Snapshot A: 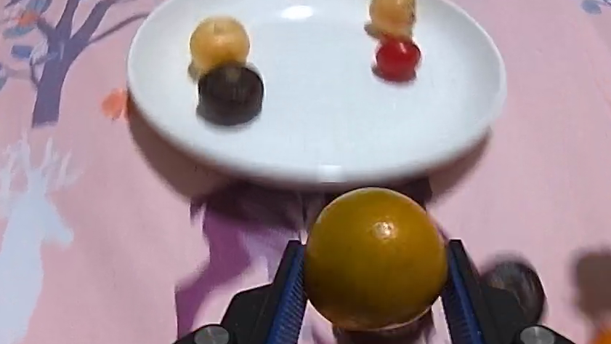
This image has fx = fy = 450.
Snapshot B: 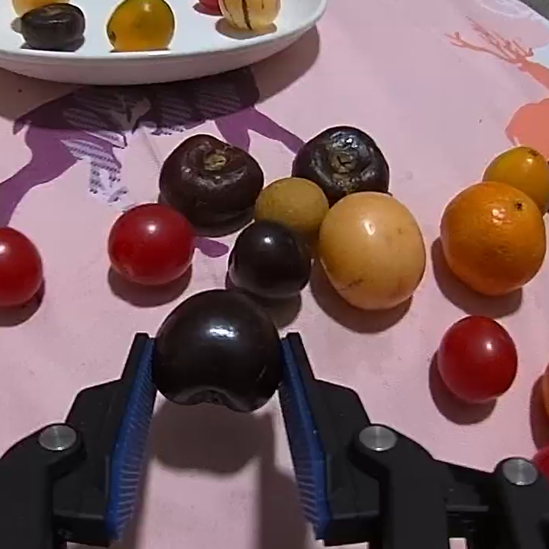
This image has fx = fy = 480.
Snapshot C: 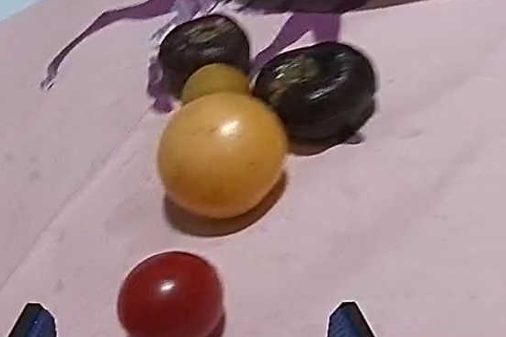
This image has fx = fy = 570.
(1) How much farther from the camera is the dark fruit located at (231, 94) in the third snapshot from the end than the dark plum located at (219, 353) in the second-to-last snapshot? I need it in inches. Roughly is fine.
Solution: 6 inches
